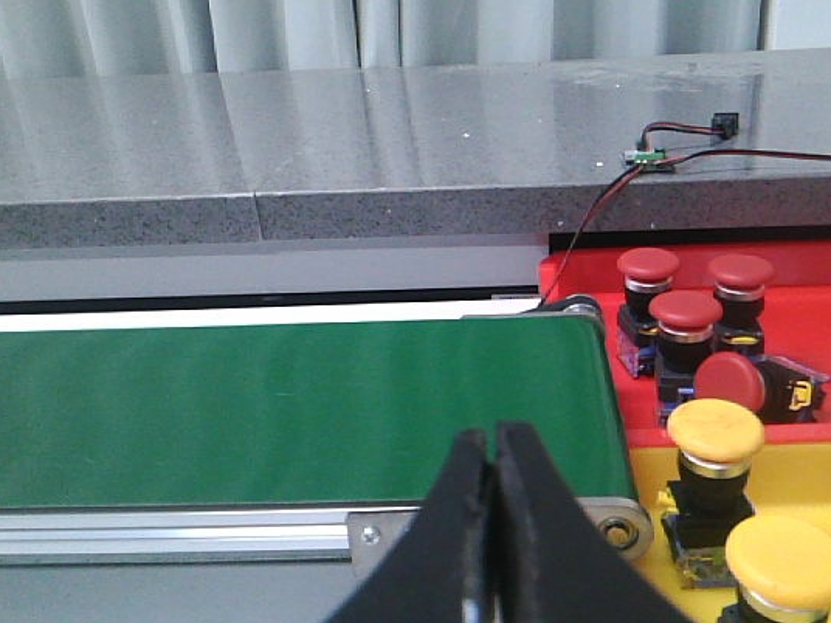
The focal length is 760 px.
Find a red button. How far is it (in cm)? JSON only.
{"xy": [724, 377], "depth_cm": 39.5}
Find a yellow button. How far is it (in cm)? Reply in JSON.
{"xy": [720, 431], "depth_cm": 30.8}
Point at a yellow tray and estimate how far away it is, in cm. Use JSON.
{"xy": [803, 481], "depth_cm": 37.6}
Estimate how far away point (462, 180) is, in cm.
58.7
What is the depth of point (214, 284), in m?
0.624
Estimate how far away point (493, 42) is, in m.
1.161
